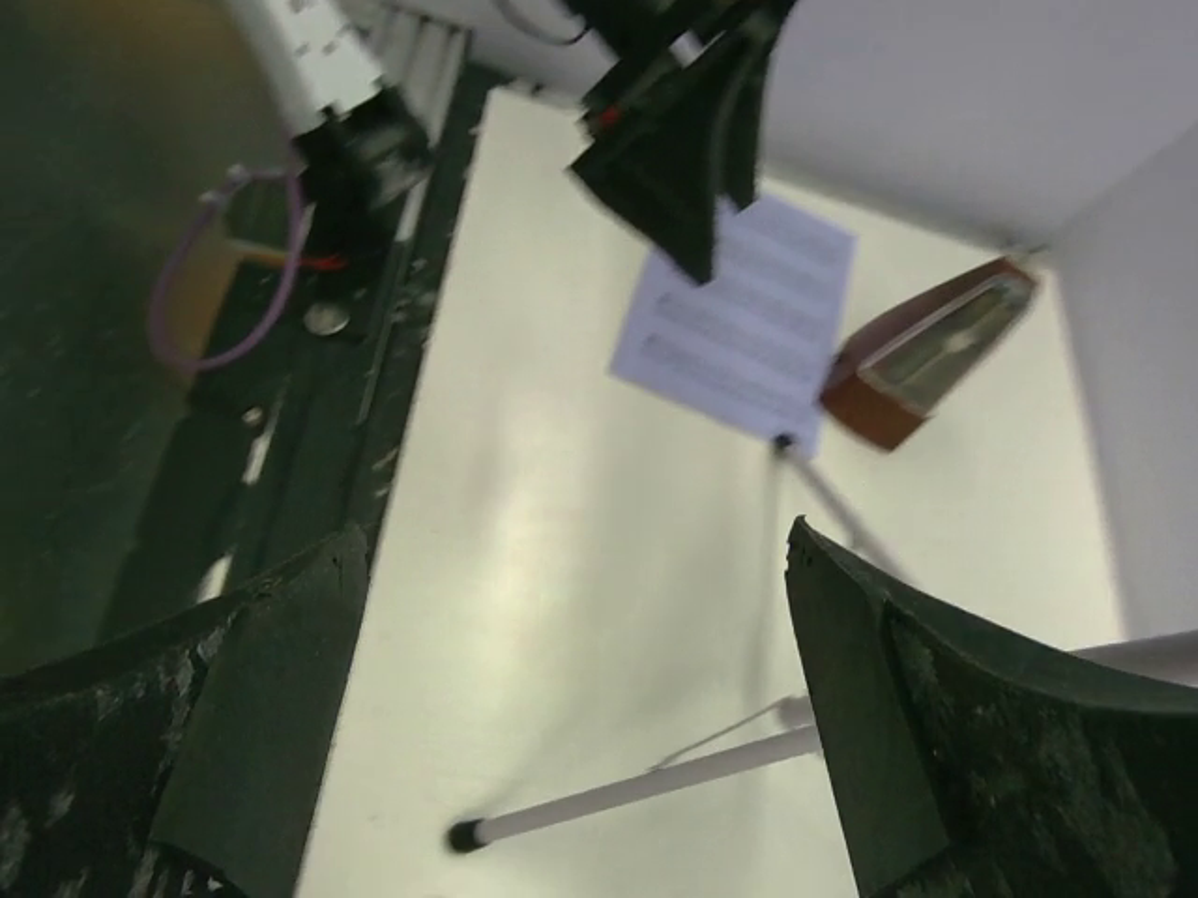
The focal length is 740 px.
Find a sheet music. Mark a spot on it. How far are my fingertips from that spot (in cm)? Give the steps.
Where the fingertips would meet: at (573, 550), depth ≈ 14.9 cm
Sheet music: at (738, 347), depth ≈ 70.7 cm
Forward = object depth − fingertip depth = 70.7 − 14.9 = 55.8 cm
Right of the fingertips ≈ 13.5 cm
Down from the fingertips ≈ -12.2 cm
Distance = √(forward² + right² + down²) = √(55.8² + 13.5² + (-12.2)²) = 58.7 cm
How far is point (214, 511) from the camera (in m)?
0.518
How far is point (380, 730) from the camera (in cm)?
49.9
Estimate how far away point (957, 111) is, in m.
0.779
